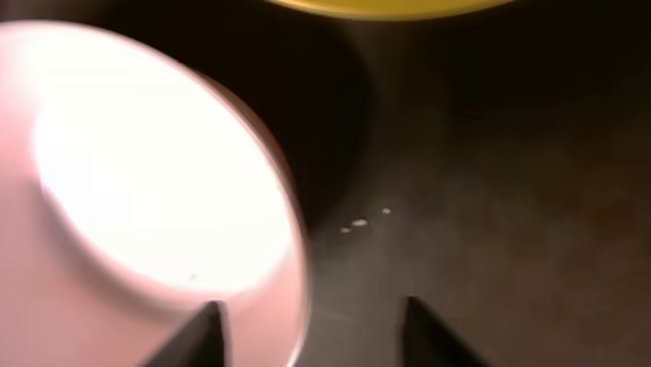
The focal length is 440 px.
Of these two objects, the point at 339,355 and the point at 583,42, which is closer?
the point at 583,42

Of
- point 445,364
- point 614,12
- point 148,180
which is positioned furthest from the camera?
point 148,180

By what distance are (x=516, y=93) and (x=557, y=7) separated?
24 millimetres

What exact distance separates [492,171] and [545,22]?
0.044 meters

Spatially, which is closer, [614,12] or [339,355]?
[614,12]

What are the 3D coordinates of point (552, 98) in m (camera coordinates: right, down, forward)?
(0.064, -0.024, 0.128)

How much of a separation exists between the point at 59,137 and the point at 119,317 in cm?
6.8

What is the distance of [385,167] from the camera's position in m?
0.139

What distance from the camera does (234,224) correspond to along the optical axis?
14.8 cm

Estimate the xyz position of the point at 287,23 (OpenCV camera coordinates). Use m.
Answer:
(-0.011, -0.047, 0.129)

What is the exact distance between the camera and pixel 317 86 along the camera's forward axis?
13.4cm

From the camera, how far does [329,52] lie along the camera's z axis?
0.427 ft

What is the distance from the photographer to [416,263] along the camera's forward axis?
0.149m

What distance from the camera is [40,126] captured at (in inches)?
5.44

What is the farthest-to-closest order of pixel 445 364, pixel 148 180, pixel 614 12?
pixel 148 180 > pixel 614 12 > pixel 445 364

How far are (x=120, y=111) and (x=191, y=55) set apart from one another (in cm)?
2.9

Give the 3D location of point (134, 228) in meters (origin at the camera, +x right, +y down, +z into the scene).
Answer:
(-0.067, 0.016, 0.153)

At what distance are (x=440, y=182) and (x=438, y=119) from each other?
20 mm

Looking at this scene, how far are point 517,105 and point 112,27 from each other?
0.409 ft

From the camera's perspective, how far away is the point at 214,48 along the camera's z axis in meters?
0.133

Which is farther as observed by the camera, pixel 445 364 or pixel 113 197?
pixel 113 197

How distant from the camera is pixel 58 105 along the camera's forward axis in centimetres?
13.5

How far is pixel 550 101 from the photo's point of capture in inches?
5.07
